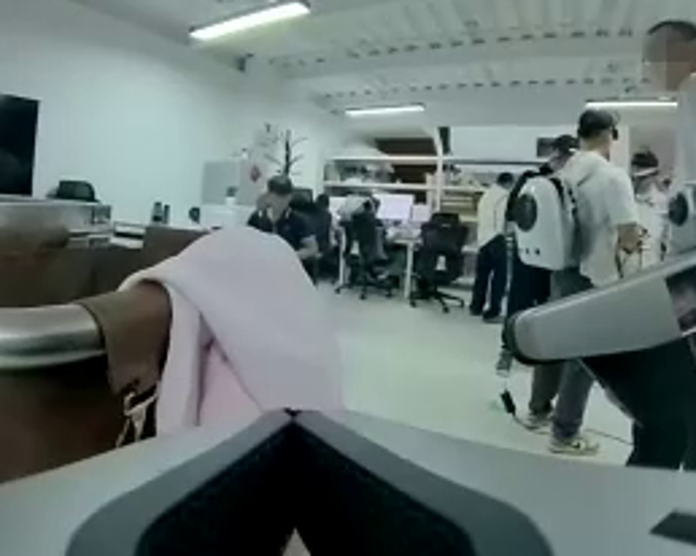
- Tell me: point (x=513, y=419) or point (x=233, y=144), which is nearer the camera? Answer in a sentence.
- That's point (x=513, y=419).
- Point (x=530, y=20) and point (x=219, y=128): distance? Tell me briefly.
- 3.59 meters or so.
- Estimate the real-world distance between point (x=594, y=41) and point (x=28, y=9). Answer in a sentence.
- My estimate is 5.38 meters.
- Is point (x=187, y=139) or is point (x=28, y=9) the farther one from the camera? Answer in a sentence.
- It would be point (x=187, y=139).
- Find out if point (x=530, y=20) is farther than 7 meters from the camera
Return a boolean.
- false
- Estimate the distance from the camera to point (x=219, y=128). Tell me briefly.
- 4.46 meters, roughly.
